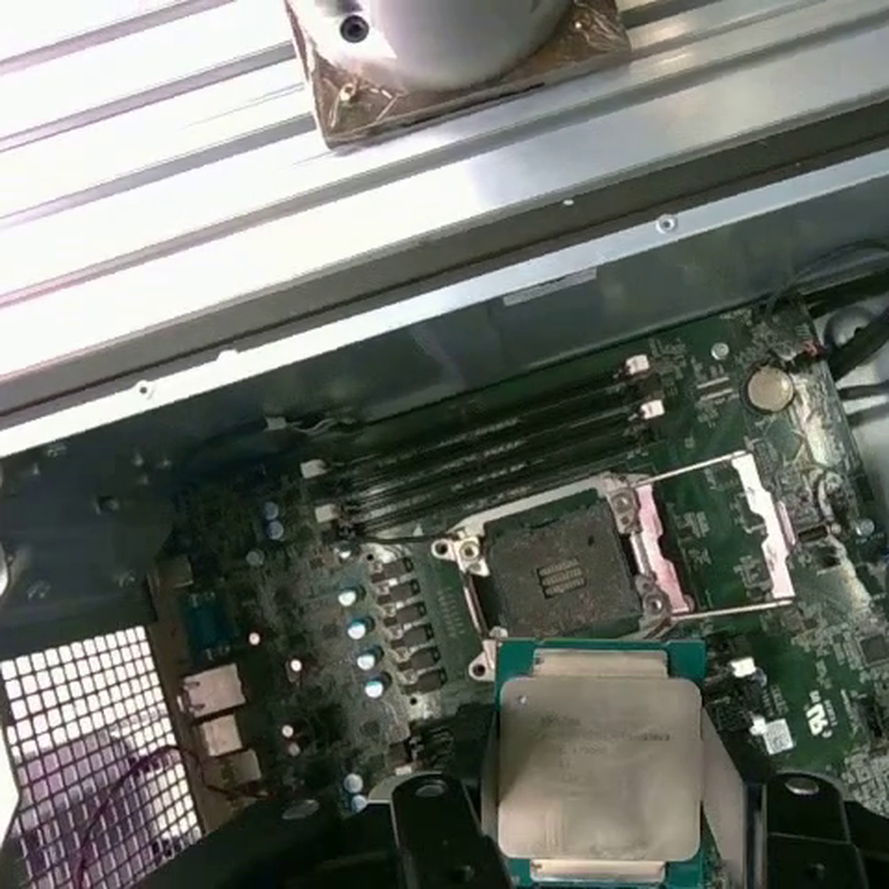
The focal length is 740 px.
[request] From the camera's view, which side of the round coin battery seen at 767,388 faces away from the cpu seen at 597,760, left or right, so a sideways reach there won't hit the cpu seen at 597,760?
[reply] right
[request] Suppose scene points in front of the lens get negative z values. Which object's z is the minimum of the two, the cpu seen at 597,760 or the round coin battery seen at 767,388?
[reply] the round coin battery
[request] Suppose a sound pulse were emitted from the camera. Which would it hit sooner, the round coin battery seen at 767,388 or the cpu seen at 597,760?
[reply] the cpu
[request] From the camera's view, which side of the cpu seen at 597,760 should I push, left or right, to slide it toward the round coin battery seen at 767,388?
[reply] left
